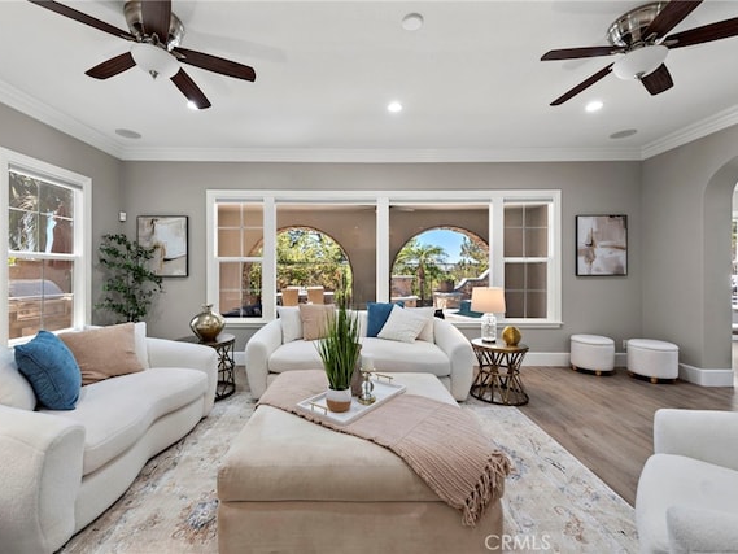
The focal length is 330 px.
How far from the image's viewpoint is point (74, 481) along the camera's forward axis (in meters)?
1.37

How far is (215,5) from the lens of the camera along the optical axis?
175cm

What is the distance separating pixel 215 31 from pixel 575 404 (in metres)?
4.03

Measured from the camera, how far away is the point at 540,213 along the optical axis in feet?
14.5

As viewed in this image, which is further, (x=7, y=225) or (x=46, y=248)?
(x=46, y=248)

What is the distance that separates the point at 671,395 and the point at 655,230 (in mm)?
1934

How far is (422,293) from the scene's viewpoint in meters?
5.03

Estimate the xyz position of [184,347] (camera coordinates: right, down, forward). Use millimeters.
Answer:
(-1529, 577, 2646)

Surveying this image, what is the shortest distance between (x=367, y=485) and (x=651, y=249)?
4.60 metres

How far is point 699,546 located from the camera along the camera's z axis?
76 centimetres

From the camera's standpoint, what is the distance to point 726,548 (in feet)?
2.47

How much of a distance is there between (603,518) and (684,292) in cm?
328

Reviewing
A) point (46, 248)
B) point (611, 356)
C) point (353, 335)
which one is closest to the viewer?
point (353, 335)

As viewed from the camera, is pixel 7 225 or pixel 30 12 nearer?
pixel 30 12

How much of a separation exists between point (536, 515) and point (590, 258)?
11.5ft

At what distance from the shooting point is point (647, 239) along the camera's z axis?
4.21m

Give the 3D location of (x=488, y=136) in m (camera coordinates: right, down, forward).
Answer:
(1.31, -1.56, 3.72)

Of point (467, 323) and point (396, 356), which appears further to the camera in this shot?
point (467, 323)

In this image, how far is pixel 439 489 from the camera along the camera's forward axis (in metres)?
1.33

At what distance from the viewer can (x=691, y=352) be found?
12.2 ft

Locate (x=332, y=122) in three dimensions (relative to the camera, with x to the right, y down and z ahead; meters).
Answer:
(-0.37, -1.54, 3.26)

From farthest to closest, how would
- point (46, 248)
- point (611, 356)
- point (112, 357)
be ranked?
1. point (611, 356)
2. point (46, 248)
3. point (112, 357)

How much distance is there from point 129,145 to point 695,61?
5.35m
